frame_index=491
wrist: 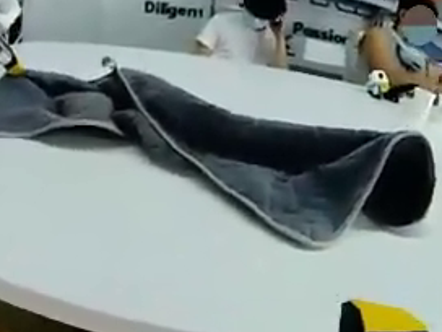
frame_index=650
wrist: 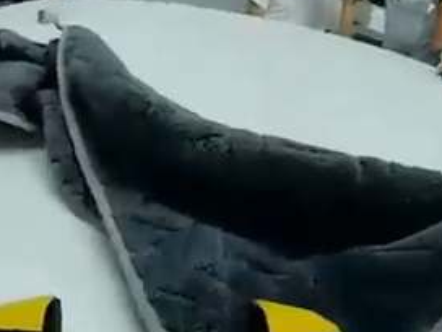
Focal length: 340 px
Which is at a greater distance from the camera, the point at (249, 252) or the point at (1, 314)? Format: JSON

{"answer": "point at (249, 252)"}

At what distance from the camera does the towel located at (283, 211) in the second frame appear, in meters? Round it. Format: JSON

{"answer_m": 0.16}

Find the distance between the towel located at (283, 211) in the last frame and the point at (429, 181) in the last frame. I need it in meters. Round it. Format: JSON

{"answer_m": 0.07}

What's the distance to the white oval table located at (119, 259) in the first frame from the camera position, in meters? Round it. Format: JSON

{"answer_m": 0.24}

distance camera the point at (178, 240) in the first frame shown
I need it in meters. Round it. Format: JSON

{"answer_m": 0.28}

